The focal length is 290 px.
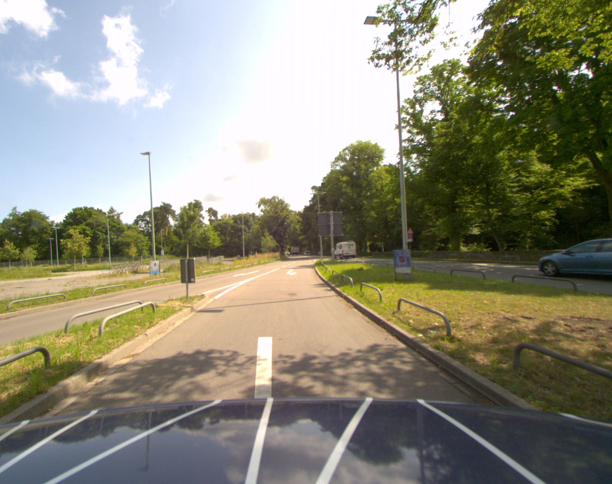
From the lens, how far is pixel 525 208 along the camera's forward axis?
23.7 m

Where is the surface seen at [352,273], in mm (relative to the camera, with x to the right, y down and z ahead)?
(2344, 1691, 16061)

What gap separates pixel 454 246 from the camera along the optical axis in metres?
35.4

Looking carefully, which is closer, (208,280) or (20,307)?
(20,307)

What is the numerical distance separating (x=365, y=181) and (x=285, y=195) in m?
18.5

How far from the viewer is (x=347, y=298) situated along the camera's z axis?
369 inches

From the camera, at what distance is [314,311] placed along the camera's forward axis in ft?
26.3

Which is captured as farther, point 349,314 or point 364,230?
point 364,230

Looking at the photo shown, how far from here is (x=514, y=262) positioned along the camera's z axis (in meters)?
22.5

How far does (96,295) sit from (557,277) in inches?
759

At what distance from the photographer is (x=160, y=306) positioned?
8.72m

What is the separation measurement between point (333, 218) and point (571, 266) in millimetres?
17726

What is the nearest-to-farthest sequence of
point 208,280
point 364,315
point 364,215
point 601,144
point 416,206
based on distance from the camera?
point 364,315
point 208,280
point 601,144
point 416,206
point 364,215

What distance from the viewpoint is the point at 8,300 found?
11.1 meters

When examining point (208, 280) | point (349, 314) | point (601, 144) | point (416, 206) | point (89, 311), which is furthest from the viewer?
point (416, 206)

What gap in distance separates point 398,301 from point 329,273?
29.5ft

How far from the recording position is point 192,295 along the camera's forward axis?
36.3 ft

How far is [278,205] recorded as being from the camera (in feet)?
209

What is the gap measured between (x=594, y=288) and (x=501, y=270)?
6.24 metres

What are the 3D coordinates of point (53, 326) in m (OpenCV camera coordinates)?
(-6.45, 2.14, 6.63)

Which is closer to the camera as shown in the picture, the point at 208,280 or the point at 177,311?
the point at 177,311

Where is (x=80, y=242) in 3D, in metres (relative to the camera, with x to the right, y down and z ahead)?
(-34.29, 0.06, 40.43)

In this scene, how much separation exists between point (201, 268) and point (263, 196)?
54385 millimetres
